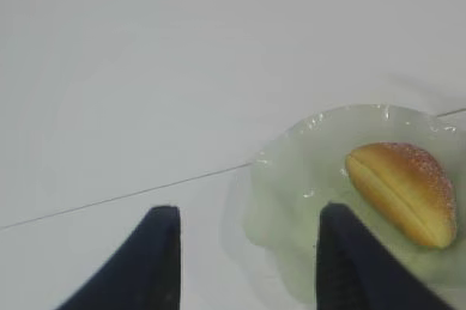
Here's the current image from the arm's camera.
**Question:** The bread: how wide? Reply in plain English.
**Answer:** To grasp the bread, the gripper must open about 6.3 centimeters.

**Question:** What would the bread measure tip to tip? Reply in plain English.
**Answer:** The physical length of the bread comes to roughly 10.3 centimeters.

